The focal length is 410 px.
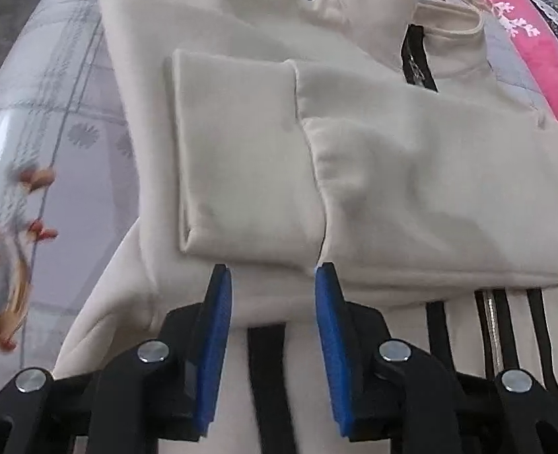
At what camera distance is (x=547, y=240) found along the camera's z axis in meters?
0.279

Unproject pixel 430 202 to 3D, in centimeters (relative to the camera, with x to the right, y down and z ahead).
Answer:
(9.3, -1.3, 23.7)

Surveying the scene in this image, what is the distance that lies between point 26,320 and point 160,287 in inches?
2.29

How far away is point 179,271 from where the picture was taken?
0.506 ft

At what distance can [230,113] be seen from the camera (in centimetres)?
19.3

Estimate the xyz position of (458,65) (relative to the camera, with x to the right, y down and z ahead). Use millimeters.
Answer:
(184, -160, 360)

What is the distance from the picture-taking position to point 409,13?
30.9cm

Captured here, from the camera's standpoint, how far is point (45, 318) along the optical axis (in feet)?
0.454

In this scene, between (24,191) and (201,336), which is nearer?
(201,336)

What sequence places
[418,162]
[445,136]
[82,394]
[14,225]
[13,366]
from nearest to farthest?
[82,394] → [13,366] → [14,225] → [418,162] → [445,136]

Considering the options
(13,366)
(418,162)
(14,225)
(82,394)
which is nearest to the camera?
(82,394)

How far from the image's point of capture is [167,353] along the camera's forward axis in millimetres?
79

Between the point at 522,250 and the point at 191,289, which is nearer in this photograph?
the point at 191,289

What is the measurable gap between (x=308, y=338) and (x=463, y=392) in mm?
113

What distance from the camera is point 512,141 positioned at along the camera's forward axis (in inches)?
12.90

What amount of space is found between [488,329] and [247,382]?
167mm

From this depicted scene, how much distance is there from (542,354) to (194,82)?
304mm

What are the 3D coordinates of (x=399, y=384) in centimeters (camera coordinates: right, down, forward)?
(2.3, 3.1, 7.3)

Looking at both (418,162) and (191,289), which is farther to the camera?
(418,162)

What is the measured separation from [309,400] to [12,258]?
5.47 inches

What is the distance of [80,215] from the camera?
0.530 feet

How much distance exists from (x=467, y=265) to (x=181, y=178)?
0.172 metres

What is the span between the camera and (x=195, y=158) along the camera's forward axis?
0.175 m
